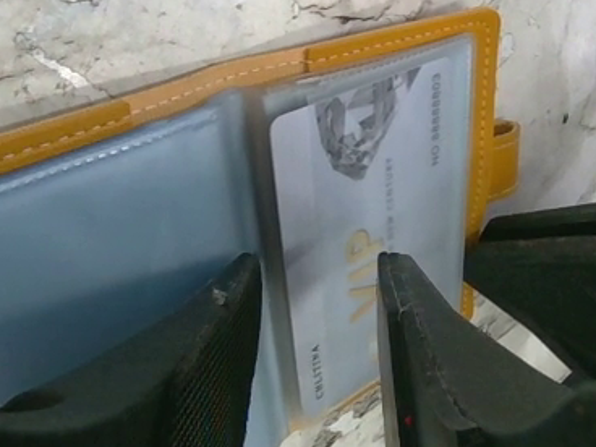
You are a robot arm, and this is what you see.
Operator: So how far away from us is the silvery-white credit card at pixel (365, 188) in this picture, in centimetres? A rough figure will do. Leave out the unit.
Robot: 16
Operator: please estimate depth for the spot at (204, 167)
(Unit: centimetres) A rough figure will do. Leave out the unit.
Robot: 14
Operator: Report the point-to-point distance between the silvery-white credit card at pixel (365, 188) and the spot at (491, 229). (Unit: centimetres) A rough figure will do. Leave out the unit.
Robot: 6
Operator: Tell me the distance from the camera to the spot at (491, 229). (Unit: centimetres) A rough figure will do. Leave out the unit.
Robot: 21
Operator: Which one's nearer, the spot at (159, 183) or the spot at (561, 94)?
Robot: spot at (159, 183)
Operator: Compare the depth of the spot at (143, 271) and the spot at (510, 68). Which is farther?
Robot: spot at (510, 68)
